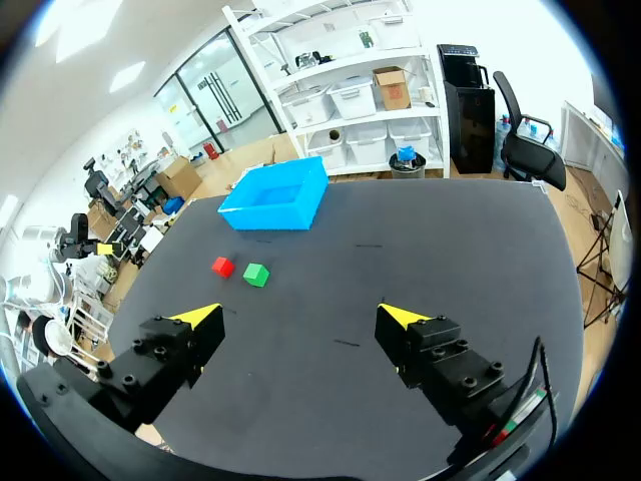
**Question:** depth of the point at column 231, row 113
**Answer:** 336.1 centimeters

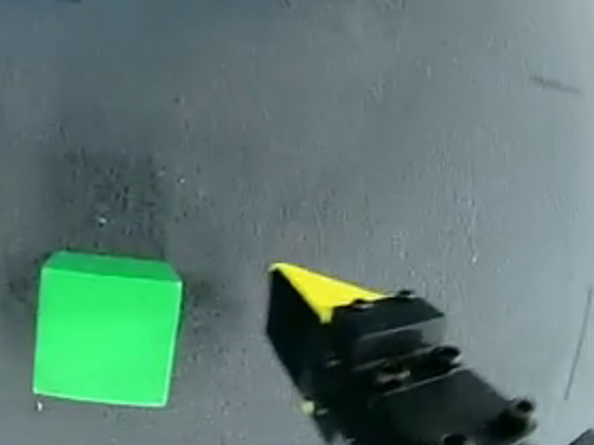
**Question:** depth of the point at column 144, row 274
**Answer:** 9.0 centimeters

